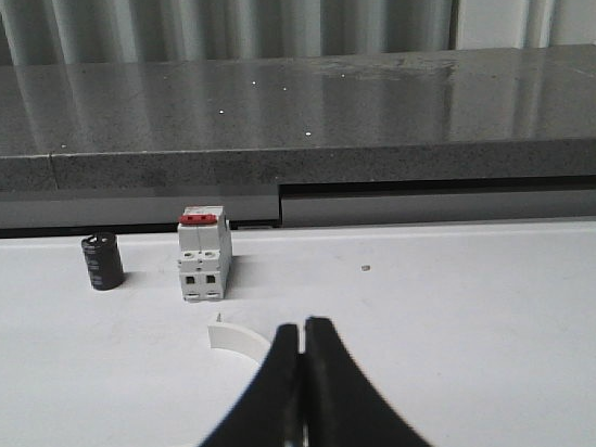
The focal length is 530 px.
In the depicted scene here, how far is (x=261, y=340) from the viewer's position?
1.287ft

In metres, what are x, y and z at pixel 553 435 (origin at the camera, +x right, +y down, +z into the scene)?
(0.154, 0.128, 0.327)

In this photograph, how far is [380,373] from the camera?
15.05 inches

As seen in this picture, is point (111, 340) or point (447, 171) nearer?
point (111, 340)

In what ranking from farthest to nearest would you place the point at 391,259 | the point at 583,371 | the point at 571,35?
1. the point at 571,35
2. the point at 391,259
3. the point at 583,371

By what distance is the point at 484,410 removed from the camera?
34.8 centimetres

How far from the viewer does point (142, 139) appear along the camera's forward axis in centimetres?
59.1

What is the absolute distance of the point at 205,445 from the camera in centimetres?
7.1

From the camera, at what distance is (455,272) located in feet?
1.635

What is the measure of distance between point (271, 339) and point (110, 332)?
0.133 metres

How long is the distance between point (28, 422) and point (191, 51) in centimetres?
103.9

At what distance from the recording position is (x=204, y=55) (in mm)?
1249

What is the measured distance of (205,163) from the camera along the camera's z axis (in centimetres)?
55.0

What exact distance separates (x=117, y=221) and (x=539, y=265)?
43.7 centimetres

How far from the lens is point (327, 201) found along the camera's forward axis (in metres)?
0.584

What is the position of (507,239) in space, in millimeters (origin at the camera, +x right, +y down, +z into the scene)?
(215, 16, 552)

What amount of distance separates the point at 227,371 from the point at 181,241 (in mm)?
126

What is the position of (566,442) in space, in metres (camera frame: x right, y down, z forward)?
(0.160, 0.130, 0.323)

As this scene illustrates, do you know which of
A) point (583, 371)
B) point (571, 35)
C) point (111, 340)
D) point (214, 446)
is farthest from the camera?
point (571, 35)

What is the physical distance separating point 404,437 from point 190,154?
1.640 feet

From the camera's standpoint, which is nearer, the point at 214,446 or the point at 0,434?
the point at 214,446

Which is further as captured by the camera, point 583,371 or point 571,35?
point 571,35

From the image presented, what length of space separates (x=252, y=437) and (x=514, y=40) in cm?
126.0
